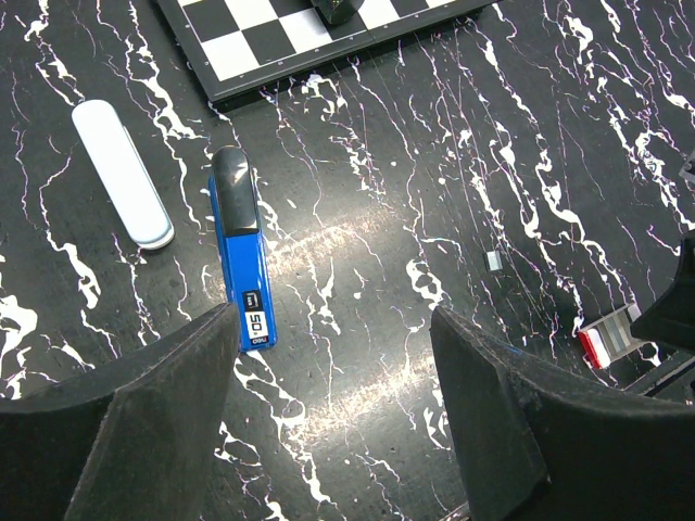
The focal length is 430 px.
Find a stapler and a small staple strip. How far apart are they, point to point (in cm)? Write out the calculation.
Stapler: pixel (241, 261), depth: about 29.9 cm
Small staple strip: pixel (493, 259), depth: about 39.5 cm
Difference in the image plane: about 21.2 cm
Depth difference = 39.5 - 29.9 = 9.6 cm
Total distance = sqrt(difference in the image plane^2 + depth difference^2) = sqrt(21.2^2 + 9.6^2) = 23.3 cm
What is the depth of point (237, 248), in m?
0.30
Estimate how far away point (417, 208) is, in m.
0.39
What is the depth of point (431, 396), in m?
0.36
